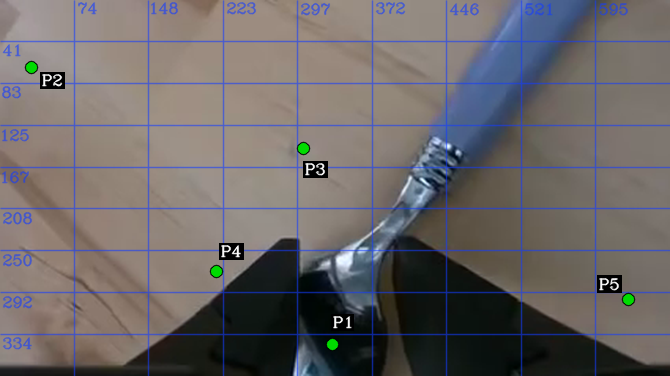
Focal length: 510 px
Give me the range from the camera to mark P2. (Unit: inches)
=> It's roughly 5.7 inches from the lens.
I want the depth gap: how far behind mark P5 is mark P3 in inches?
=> Depth difference is 0.8 inches.
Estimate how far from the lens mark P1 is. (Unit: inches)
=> Its depth is about 4.0 inches.
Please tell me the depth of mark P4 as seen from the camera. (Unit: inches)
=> I'd estimate 4.8 inches.
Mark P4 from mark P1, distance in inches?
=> Roughly 1.4 inches.
